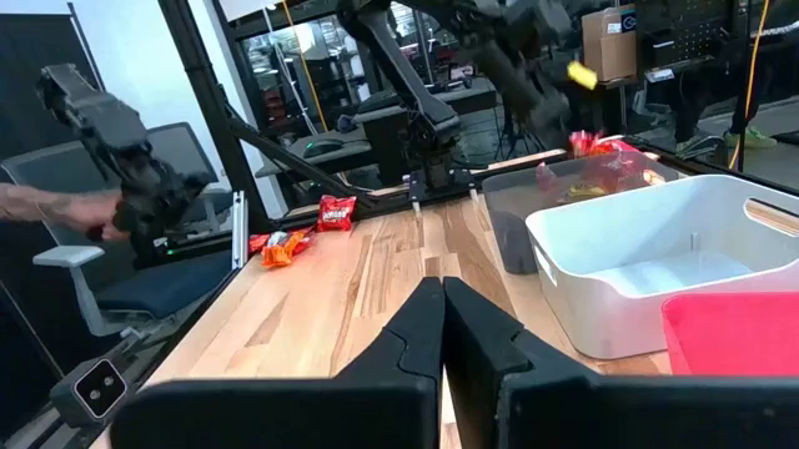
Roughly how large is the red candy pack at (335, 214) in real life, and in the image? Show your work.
Actual size ≈ 6.0 cm
Endpoints: (334, 230), (337, 199)
Apparent size = √((337 - 334)² + (230 - 199)²) = 31 px
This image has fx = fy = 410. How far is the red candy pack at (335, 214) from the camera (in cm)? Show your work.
Depth = focal length × actual size / apparent size = 410 × 6.0 / 31 = 79.4 cm
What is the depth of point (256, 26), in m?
3.399
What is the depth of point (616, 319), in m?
0.293
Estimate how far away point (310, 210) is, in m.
0.863
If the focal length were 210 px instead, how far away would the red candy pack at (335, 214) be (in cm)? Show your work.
Depth = focal length × actual size / apparent size = 210 × 6.0 / 31 = 40.6 cm
